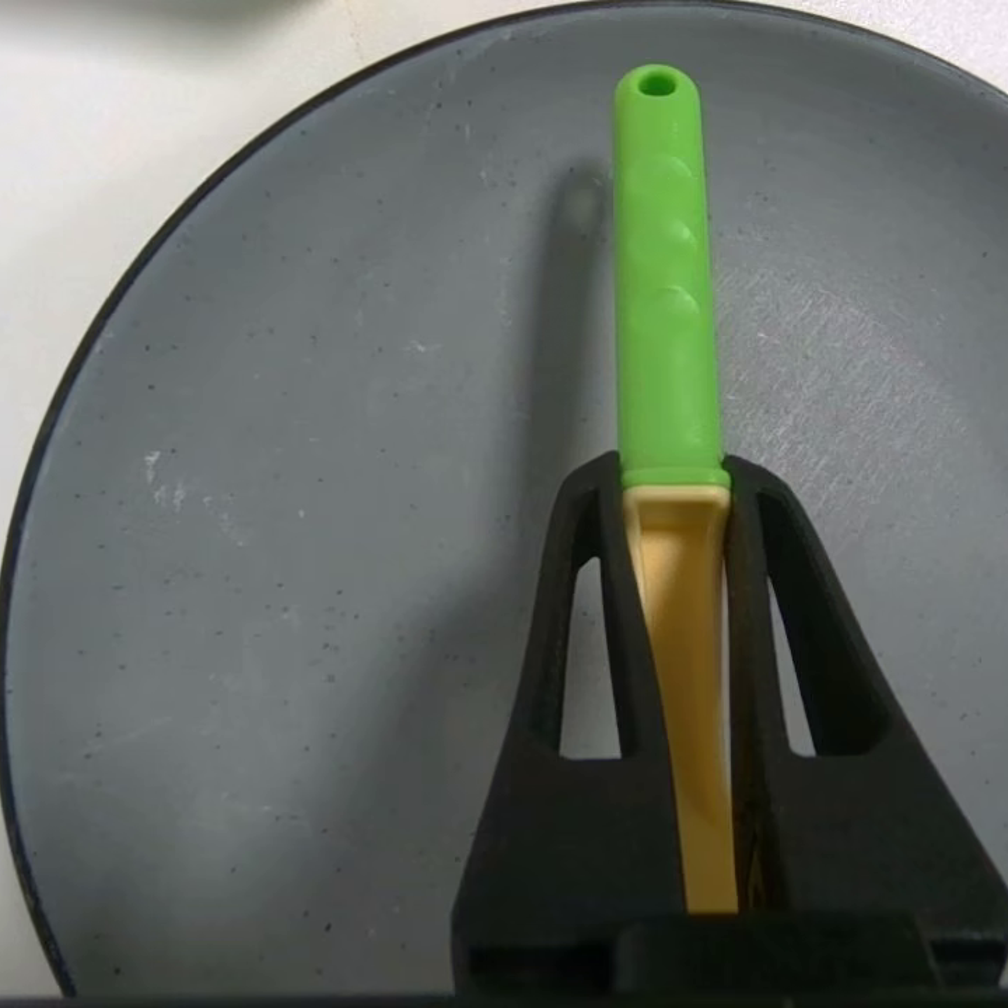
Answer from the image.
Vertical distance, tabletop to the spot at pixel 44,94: 0 inches
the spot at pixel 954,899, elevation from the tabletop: 4 inches
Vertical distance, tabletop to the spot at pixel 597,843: 4 inches
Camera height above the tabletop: 7 inches
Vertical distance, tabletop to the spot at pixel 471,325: 0 inches
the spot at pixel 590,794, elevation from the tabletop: 4 inches
